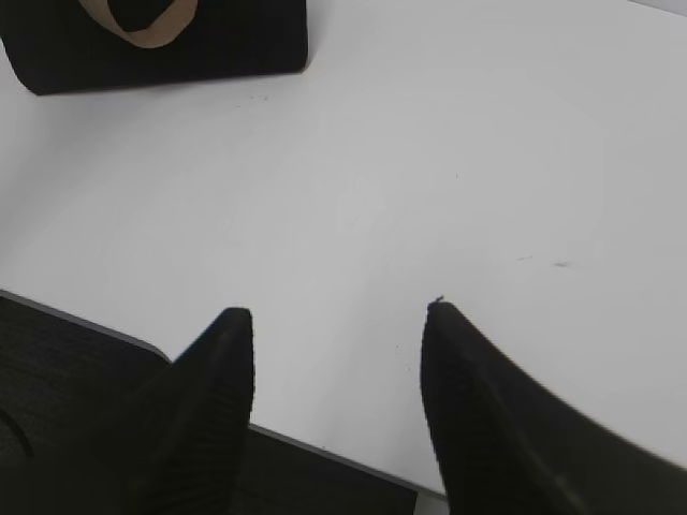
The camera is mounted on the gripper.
Input: What lateral offset separates the bag at (162, 44) from the gripper's fingertips?
A) right by 132 millimeters
B) left by 132 millimeters
Output: B
Input: Depth of the bag at (162, 44) from the viewer?
A) 214 millimeters
B) 412 millimeters
Output: B
Input: Gripper vs the bag at (162, 44) in the camera picture: move up or move down to point straight at it?
A) down
B) up
Output: B
